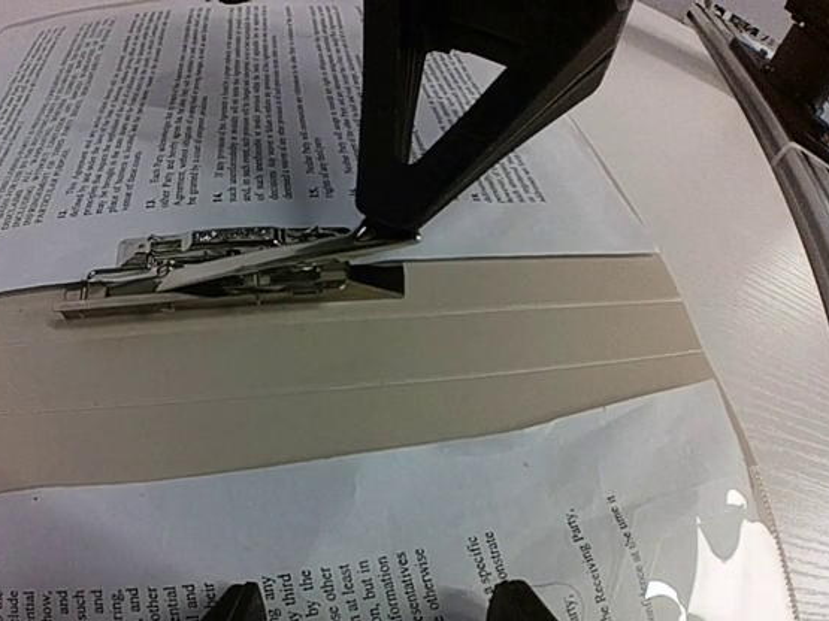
The folder at (360, 375) is not as close as the clip at (232, 267) to which side edge of the photo, left or right?
left
In which direction, left or right, would the clip at (232, 267) travel across the frame if it were taken away from the middle?
left
